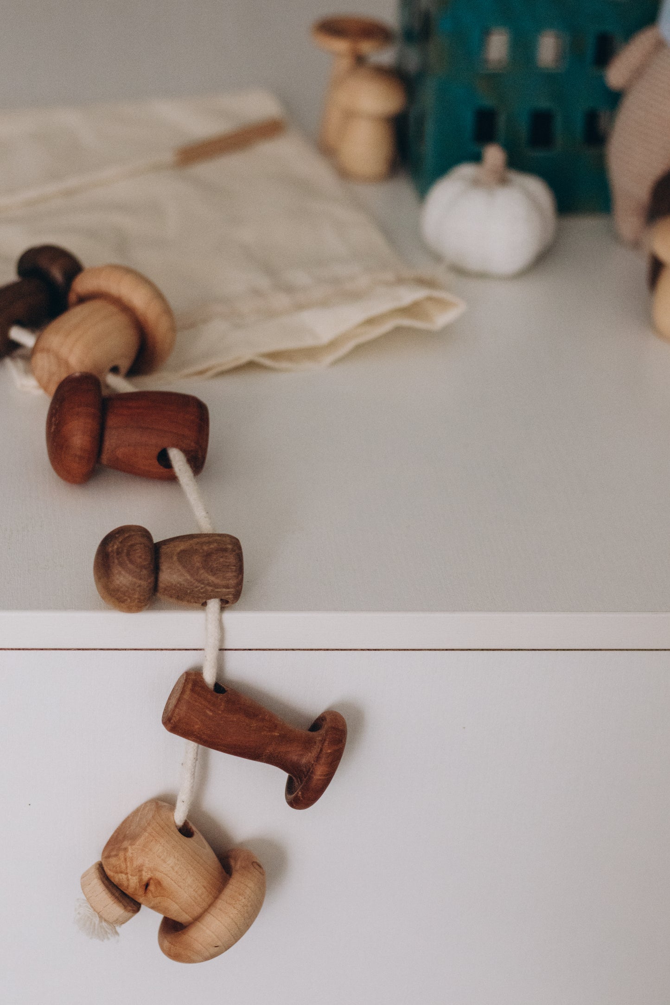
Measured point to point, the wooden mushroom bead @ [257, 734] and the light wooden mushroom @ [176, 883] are 58 mm apart.
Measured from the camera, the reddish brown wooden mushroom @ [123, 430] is 493 mm away.
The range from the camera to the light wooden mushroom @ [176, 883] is 480 mm.
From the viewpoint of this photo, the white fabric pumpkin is 656 mm away.
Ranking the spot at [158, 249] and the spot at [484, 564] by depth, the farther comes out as the spot at [158, 249].
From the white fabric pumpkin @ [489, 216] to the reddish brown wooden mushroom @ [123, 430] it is 238 mm.
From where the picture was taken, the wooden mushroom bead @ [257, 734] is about 469 mm away.
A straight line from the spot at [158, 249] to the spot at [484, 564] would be 263 mm long.
